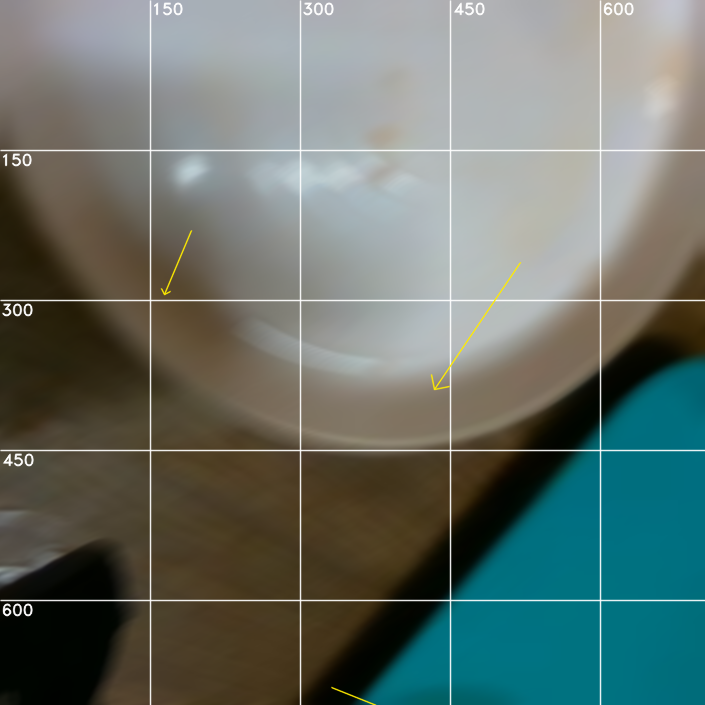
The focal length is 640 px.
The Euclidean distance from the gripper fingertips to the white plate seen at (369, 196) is 98 millimeters.
